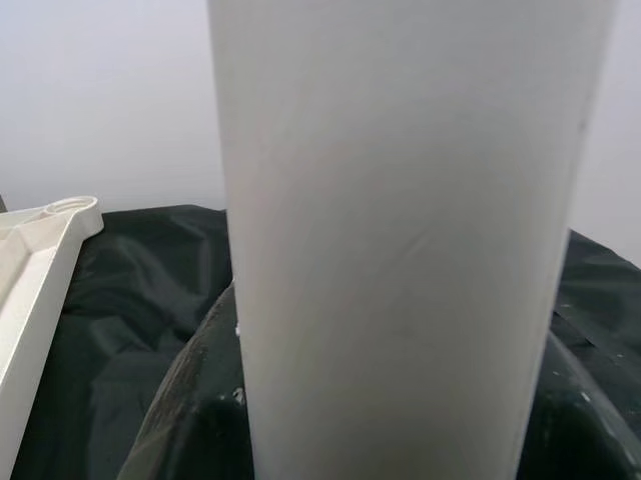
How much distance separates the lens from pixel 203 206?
591 mm

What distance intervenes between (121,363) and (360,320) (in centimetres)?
28.3

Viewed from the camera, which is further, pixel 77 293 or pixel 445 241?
pixel 77 293

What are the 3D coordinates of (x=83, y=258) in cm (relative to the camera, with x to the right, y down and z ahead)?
(-25.4, 2.6, 43.4)

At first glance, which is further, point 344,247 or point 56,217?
point 56,217

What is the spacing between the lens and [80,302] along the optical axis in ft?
1.190

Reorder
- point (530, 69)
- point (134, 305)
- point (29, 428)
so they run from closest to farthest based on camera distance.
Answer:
point (530, 69) < point (29, 428) < point (134, 305)

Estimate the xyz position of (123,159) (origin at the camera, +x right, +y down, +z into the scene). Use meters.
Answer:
(-0.267, -0.102, 0.550)

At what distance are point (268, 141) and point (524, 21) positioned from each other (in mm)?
33

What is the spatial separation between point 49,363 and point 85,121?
0.354m

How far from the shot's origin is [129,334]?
1.041ft

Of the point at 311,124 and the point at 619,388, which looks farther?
the point at 619,388

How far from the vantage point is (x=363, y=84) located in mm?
46

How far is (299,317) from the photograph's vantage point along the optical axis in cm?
5.7

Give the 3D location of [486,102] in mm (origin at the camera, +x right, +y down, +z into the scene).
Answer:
(20, -15, 47)

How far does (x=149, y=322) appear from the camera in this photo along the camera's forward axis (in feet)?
1.084

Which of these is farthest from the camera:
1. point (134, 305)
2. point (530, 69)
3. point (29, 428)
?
point (134, 305)

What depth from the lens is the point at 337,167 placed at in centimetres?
5.0

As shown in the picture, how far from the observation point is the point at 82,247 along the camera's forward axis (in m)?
0.457

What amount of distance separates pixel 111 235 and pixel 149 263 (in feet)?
0.309

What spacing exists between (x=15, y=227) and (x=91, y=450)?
33.0 centimetres

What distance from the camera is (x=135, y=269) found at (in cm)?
41.6

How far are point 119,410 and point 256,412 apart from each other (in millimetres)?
231
